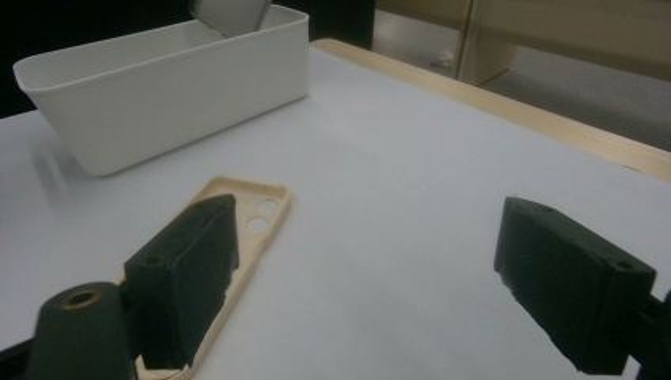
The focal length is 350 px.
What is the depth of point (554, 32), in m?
1.401
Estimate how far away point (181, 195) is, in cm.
30.7
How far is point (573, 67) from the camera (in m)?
2.120
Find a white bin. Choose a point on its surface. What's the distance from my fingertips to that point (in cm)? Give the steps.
Where the fingertips would meet: at (362, 209), depth ≈ 11.2 cm
White bin: at (133, 94), depth ≈ 30.2 cm
Forward = object depth − fingertip depth = 30.2 − 11.2 = 19.0 cm
Right of the fingertips ≈ -18.7 cm
Down from the fingertips ≈ -9.1 cm
Straight-line distance = √(forward² + right² + down²) = √(19.0² + (-18.7)² + (-9.1)²) = 28.2 cm
